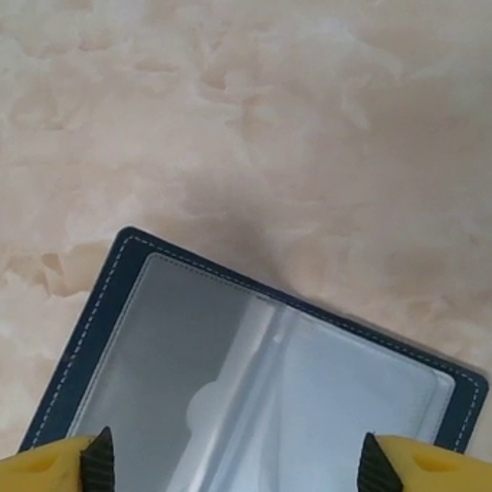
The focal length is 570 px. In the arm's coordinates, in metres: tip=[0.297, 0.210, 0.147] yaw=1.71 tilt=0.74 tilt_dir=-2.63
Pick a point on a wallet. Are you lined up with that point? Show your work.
Wallet: pixel (239, 394)
Where the gripper would land if it went straight down: (340, 415)
Gap right in the image: about -0.039 m
Gap up in the image: about 0.008 m
Image right, in the arm's axes = (cos(yaw), sin(yaw)) = (cos(1.71), sin(1.71)) = (-0.139, 0.990)
Image up, in the arm's axes = (-sin(yaw), cos(yaw)) = (-0.990, -0.139)
Move = gap right * image right + gap up * image up = -0.039 * (-0.139, 0.990) + 0.008 * (-0.990, -0.139) = (-0.002, -0.040) m
New position = tip + move = (0.297, 0.210) + (-0.002, -0.040) = (0.295, 0.170) m
Distance to move = sqrt((-0.002)^2 + (-0.040)^2) = 0.040 m
Lined up (within 0.02 m)? 0.040 >= 0.02, so no
